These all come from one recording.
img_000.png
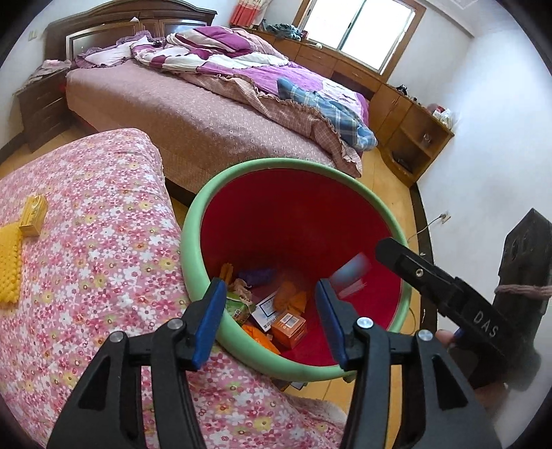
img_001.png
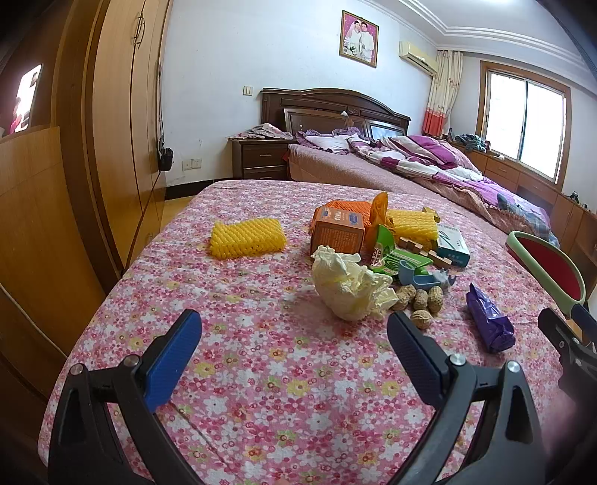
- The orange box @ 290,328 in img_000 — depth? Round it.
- 32 centimetres
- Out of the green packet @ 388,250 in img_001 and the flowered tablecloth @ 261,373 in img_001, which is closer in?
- the flowered tablecloth
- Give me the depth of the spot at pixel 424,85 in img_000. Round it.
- 181 centimetres
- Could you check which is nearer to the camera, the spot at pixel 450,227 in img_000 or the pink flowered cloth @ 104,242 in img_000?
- the pink flowered cloth @ 104,242 in img_000
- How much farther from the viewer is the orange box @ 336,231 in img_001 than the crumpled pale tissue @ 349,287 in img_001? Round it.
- 6 centimetres
